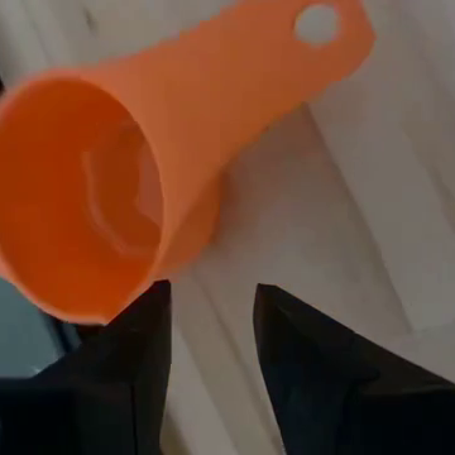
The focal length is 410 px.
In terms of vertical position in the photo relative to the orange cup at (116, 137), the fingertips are further down.
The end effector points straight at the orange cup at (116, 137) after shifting 36 millimetres left and 35 millimetres up.
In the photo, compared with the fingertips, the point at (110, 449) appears lower.
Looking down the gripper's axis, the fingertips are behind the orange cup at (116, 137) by 69 millimetres.
